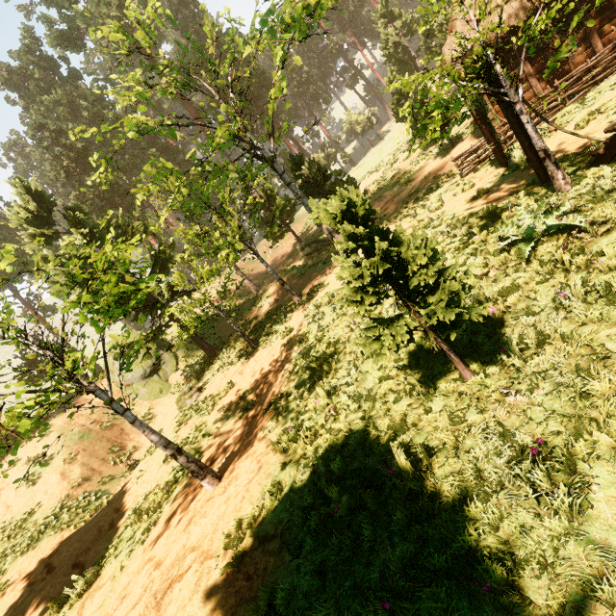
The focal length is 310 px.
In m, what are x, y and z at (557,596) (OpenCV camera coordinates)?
(2.07, 2.39, 2.55)

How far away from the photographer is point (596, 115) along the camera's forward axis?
9.36 m

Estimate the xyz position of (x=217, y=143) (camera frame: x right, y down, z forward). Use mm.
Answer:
(-3682, -6644, 12469)

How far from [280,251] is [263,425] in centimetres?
3053

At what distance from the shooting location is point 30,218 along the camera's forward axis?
16.1m

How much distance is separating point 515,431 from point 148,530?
920 centimetres

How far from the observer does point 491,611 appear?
268 cm

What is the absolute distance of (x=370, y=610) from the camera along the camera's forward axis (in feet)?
9.84

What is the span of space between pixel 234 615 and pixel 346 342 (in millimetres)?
6198

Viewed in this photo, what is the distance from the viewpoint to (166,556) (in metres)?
6.44

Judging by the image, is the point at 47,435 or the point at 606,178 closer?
the point at 606,178

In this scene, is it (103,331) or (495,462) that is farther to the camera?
(103,331)

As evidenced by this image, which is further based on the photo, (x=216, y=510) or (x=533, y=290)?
(x=216, y=510)

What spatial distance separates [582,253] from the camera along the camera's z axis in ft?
16.3

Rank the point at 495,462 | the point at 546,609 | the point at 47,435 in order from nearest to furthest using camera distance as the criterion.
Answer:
the point at 546,609 < the point at 495,462 < the point at 47,435

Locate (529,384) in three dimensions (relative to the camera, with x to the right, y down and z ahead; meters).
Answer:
(2.91, 1.00, 4.04)

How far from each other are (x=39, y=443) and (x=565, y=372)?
892 inches

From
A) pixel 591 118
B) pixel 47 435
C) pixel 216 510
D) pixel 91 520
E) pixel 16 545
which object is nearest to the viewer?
pixel 216 510

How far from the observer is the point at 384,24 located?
31641mm

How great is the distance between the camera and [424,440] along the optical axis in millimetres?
4516

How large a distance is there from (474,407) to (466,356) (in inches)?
43.1

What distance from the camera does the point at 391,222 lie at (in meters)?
16.3

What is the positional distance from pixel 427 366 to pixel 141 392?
2034 centimetres
